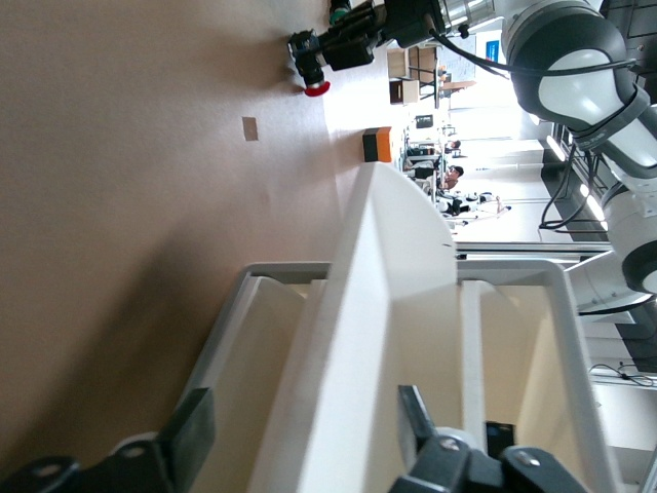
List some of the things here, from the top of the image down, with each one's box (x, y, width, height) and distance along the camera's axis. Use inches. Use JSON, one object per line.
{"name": "red button", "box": [304, 81, 27, 16], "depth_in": 21.8}
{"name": "orange and black box", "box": [362, 126, 31, 36], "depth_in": 36.5}
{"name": "white plastic bin", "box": [216, 164, 403, 329], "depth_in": 10.7}

